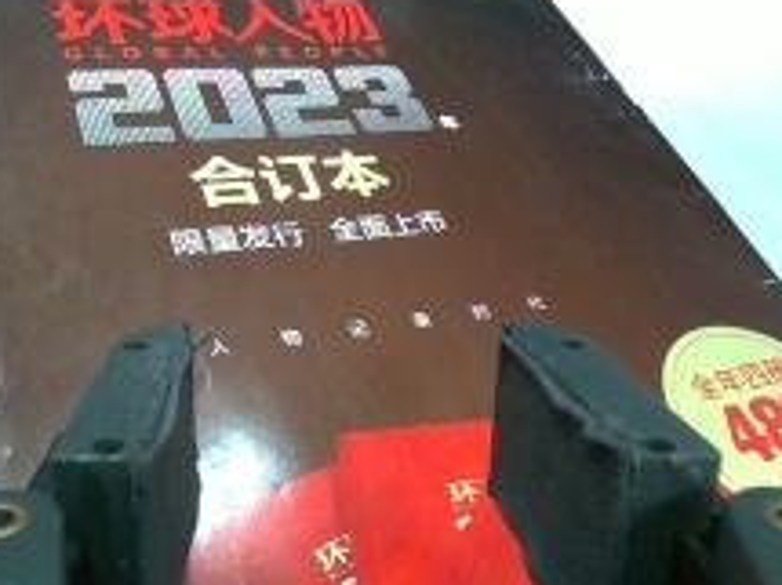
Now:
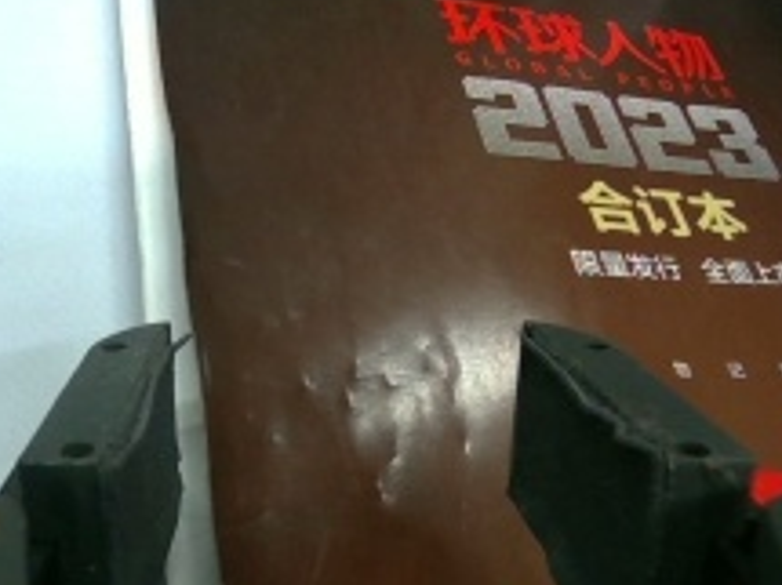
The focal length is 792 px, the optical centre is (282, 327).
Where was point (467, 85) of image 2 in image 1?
[72, 80]
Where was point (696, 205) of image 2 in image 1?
[331, 166]
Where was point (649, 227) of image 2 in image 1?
[271, 195]
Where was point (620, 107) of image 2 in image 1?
[253, 79]
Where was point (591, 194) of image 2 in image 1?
[205, 171]
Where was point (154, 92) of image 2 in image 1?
out of view
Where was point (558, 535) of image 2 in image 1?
on the gripper
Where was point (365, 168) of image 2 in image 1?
out of view
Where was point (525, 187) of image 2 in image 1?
[127, 173]
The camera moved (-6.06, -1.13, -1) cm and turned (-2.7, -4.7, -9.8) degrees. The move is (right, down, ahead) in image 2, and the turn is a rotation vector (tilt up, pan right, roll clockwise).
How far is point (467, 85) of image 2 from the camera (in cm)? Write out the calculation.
Match in image 1: (72, 80)
Lens distortion: small
Without the rotation = (72, 80) rotated by (2.7, 4.7, 9.8) degrees = (185, 16)
Parallax in x = 185 − 467 = -282 px
Pixels from centre = 185 − 282 = -97 px
Depth = (focal length × move right − pixels from centre × move ahead) / parallax = (792 × (-6.06) − (-97) × (-1)) / (-282) = (-4799.52 − 97) / (-282) = -4896.52 / (-282) = 17.4 cm
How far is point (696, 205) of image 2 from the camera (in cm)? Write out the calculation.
Match in image 1: (331, 166)
Lens distortion: small
Without the rotation = (331, 166) rotated by (2.7, 4.7, 9.8) degrees = (428, 142)
Parallax in x = 428 − 696 = -268 px
Pixels from centre = 428 − 282 = 146 px
Depth = (focal length × move right − pixels from centre × move ahead) / parallax = (792 × (-6.06) − 146 × (-1)) / (-268) = (-4799.52 − (-146)) / (-268) = -4653.52 / (-268) = 17.4 cm
